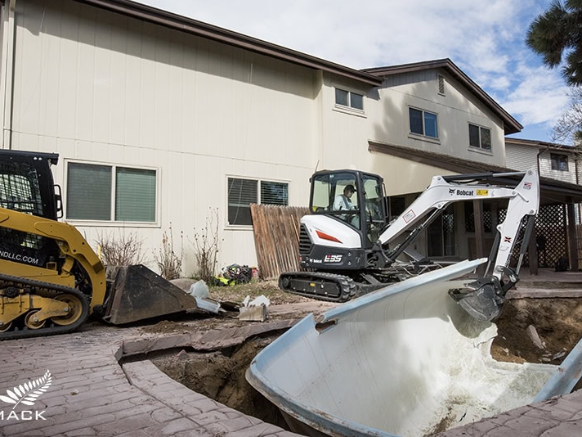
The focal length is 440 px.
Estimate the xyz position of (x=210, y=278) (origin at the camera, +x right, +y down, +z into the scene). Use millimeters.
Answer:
(-1873, 1397, 10260)

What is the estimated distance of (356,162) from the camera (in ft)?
43.6

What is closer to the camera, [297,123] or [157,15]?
[157,15]

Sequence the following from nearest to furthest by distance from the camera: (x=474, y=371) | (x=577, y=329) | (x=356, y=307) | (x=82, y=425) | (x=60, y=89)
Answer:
1. (x=82, y=425)
2. (x=356, y=307)
3. (x=474, y=371)
4. (x=577, y=329)
5. (x=60, y=89)

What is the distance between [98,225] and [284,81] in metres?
6.32

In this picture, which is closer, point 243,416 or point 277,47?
point 243,416

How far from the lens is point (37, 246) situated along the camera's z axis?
5050mm

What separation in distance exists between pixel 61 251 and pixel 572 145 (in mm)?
27419

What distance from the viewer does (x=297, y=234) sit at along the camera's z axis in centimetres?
1182

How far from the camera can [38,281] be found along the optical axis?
4865 mm

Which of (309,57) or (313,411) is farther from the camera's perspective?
(309,57)

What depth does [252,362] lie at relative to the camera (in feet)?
10.3

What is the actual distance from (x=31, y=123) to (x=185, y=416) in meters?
8.24

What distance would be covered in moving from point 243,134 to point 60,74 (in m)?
4.30

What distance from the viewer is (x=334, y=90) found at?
12.9 metres

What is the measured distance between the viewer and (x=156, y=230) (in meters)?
9.86

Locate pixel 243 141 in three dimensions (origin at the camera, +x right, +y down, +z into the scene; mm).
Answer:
(-1216, -2002, 11399)

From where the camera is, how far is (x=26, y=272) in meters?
4.91

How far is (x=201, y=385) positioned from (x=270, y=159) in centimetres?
810

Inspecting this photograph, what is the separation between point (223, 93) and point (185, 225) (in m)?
3.50

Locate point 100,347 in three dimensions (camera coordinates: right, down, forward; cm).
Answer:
(-185, 125, 430)

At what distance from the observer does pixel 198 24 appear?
10.2 meters

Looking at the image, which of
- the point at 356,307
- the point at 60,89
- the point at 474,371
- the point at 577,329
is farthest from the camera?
the point at 60,89
